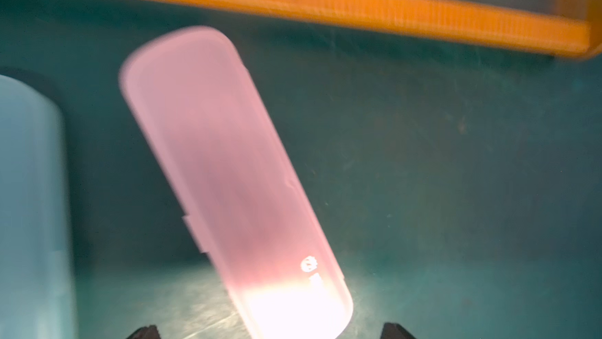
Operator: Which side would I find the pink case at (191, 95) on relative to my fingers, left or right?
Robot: Left
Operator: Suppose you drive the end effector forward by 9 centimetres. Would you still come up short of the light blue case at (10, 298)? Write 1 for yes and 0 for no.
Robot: 0
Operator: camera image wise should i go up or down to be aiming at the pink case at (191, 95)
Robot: Up
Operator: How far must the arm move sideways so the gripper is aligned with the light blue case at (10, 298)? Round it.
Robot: Left 16 centimetres
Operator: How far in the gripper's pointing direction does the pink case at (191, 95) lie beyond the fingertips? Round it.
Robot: 9 centimetres
